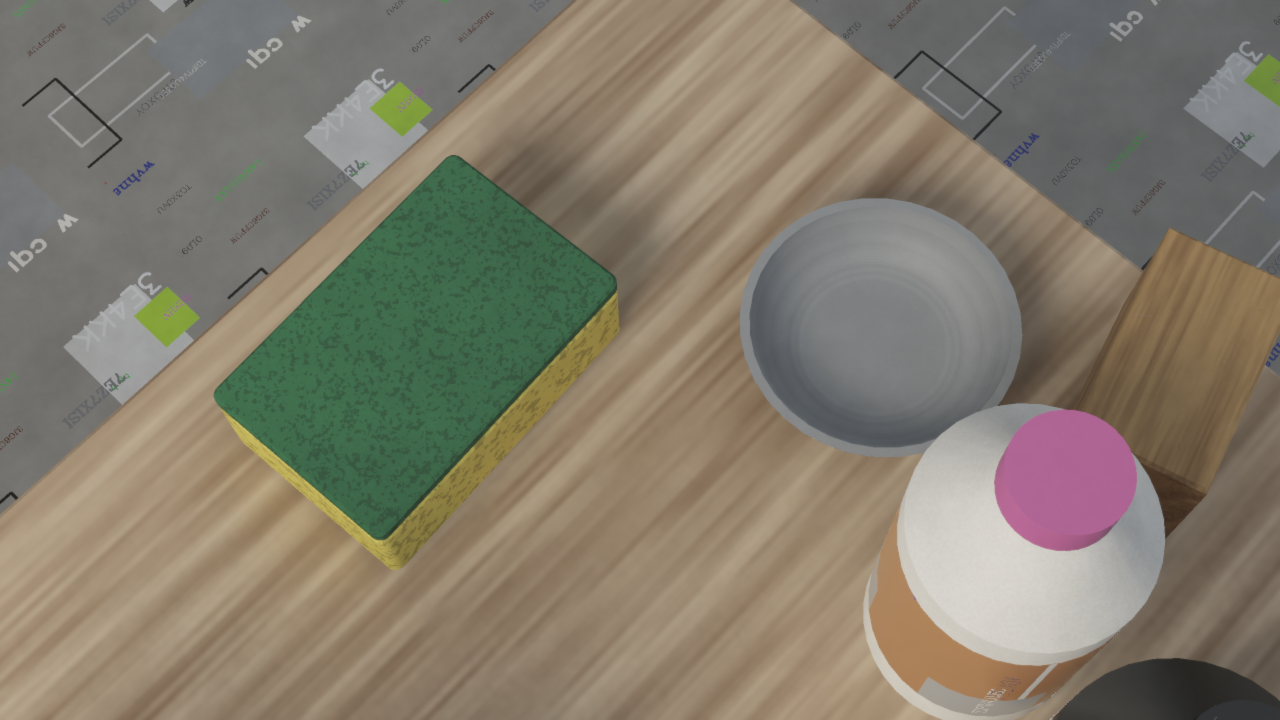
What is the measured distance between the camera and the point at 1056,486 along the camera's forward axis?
1.314 ft

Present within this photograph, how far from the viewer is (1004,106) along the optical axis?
4.870 feet

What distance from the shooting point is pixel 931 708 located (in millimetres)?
512

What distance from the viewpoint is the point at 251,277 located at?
1433mm

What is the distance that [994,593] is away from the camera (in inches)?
16.66

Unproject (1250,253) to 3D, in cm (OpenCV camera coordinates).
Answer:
(49.3, -8.6, 143.1)

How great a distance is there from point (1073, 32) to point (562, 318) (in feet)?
3.587

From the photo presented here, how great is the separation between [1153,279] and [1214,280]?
17mm

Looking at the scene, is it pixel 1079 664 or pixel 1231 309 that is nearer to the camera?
pixel 1079 664

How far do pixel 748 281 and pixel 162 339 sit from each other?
95.8 cm

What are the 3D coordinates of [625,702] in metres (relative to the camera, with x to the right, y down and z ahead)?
(-0.004, 0.101, 0.521)

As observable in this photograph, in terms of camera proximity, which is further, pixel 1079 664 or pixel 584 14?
pixel 584 14

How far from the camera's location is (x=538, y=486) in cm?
54.7

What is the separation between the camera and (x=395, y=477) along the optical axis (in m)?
0.508

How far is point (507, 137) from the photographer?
592 millimetres

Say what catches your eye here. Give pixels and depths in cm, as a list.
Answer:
- bowl [879, 326]: 56.1 cm
- block [1184, 365]: 49.7 cm

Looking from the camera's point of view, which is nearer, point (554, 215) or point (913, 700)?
point (913, 700)

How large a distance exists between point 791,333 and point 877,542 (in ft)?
0.234
